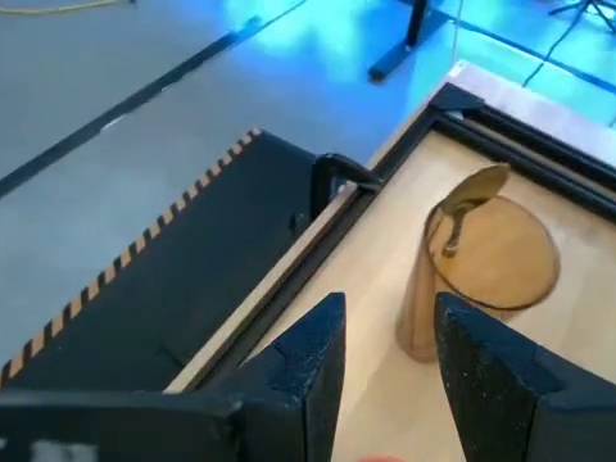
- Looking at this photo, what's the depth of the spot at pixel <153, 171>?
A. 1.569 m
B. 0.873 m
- A
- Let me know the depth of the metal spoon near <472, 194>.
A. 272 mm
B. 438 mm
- A
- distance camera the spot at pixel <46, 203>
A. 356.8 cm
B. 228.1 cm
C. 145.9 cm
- C
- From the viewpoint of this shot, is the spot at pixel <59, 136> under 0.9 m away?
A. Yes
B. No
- B
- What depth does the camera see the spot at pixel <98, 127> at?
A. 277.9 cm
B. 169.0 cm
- B
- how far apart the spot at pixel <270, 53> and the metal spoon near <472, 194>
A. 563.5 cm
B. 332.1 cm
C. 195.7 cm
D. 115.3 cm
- C
